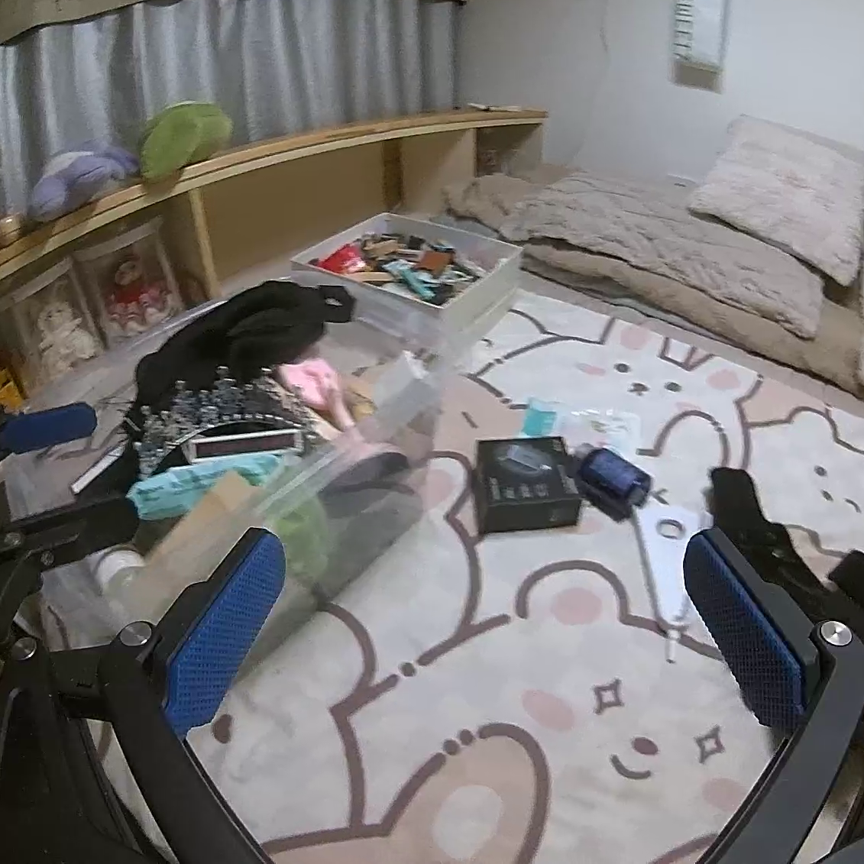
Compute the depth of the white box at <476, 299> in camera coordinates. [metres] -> 0.704m
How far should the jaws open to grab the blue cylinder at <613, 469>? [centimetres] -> 6.2cm
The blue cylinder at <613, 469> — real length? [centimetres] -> 8.9cm
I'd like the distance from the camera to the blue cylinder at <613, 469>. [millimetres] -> 482mm
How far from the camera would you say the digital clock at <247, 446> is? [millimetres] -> 318mm
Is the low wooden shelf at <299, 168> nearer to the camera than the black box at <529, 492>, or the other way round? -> the black box
